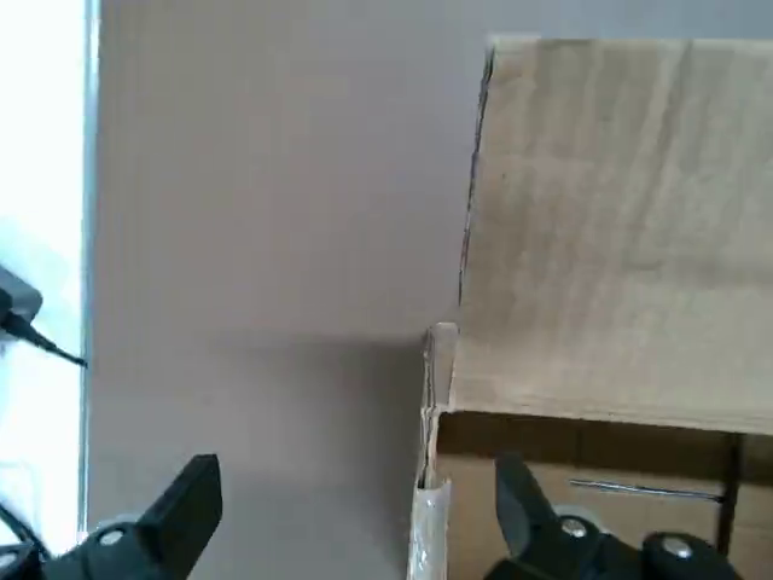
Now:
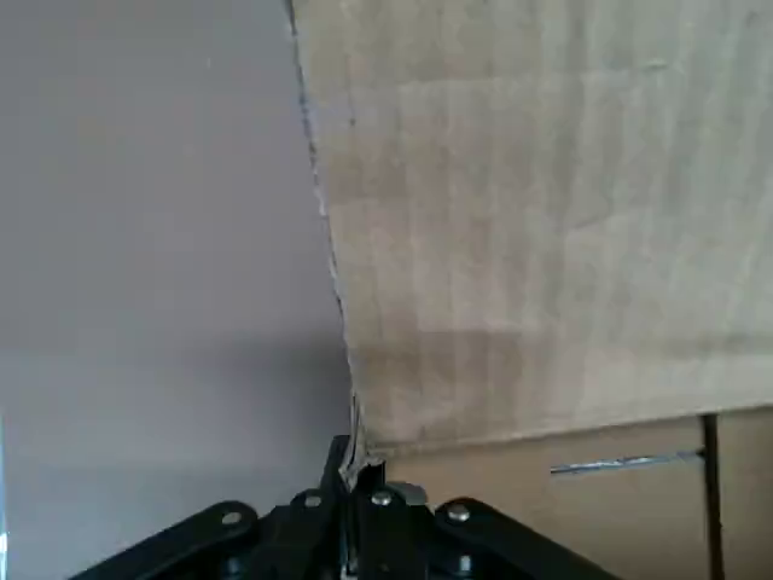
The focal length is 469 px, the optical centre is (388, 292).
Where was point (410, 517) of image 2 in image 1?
on the gripper
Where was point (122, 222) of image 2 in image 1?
[198, 289]
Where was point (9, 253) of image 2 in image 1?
[103, 310]
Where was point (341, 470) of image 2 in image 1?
on the gripper
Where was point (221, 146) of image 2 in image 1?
[287, 227]
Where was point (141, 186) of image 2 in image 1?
[216, 258]
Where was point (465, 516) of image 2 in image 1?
on the gripper
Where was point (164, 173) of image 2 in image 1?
[237, 248]
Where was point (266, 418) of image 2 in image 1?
[313, 469]
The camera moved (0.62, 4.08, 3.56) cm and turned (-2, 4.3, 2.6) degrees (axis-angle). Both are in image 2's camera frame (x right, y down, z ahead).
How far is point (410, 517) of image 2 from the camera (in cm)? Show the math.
Match in image 1: it moves with the camera, so can't triangulate
Estimated depth ≈ 10.3 cm
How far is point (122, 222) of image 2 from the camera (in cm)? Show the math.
Match in image 1: (198, 289)
Lens distortion: small
With the camera's turn undone = (198, 289) rotated by (2, -4.3, -2.6) degrees = (155, 282)
Disparity in y = 282 - 222 = 60 px
Pixels from centre = 282 - 292 = -10 px
Depth = (focal length × move down - pixels from centre × move ahead) / disparity = (469 × 4.08 - (-10) × 3.56) / 60 = (1913.52 - (-35.6)) / 60 = 1949.12 / 60 = 32.5 cm
